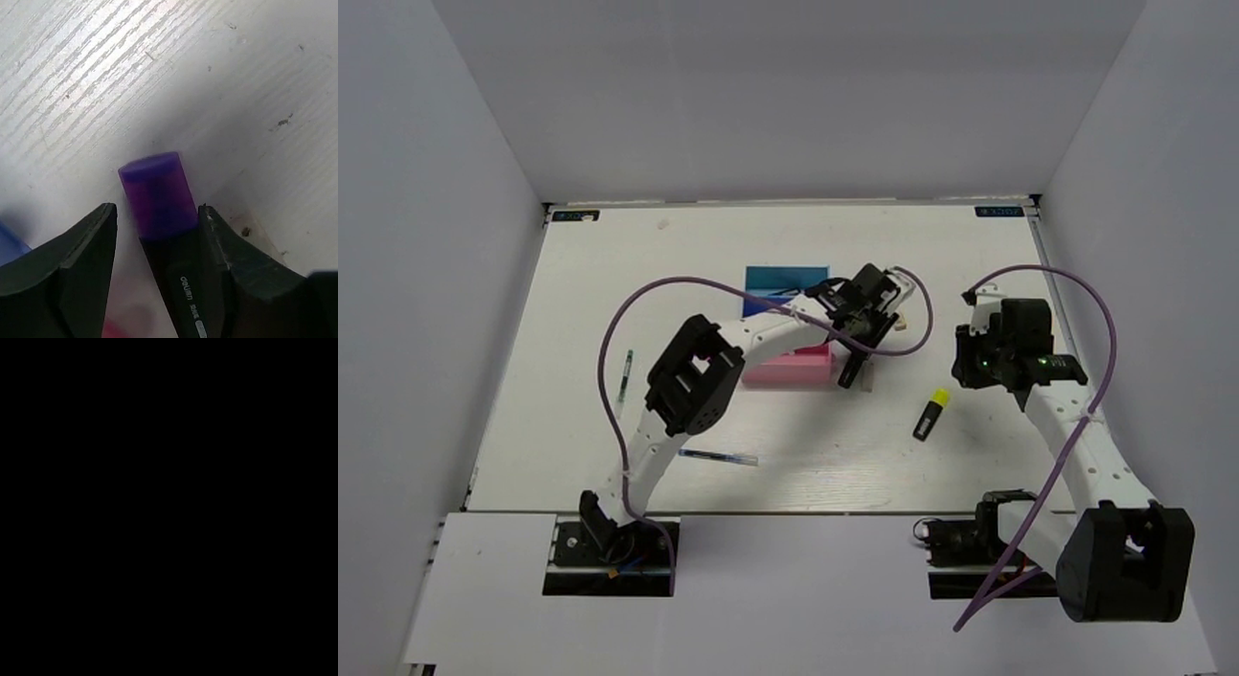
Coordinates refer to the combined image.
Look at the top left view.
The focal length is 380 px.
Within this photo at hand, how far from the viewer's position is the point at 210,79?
0.154 m

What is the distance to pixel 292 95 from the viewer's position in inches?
6.13

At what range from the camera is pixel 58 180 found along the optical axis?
6.56 inches

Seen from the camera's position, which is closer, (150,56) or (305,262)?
(150,56)

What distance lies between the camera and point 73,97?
15.7 centimetres

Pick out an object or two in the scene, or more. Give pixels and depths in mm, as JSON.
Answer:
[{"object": "purple-capped black highlighter", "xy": [158, 190], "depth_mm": 154}]

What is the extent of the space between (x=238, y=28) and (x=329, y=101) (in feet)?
0.161

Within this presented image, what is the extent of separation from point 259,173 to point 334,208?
38mm

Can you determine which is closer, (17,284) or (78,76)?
(17,284)

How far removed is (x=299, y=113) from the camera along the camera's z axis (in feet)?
0.517

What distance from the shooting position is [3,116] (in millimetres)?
159

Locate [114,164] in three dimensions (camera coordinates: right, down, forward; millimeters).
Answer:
(-24, -2, 164)

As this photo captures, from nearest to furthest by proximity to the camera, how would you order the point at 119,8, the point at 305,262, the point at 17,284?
the point at 17,284
the point at 119,8
the point at 305,262

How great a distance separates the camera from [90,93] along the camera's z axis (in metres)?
0.156

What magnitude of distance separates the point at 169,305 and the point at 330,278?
0.147 metres

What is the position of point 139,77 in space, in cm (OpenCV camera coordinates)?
(-1.2, -3.8, 15.4)

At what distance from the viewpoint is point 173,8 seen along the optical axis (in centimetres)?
14.7

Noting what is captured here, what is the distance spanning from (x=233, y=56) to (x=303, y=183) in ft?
0.207
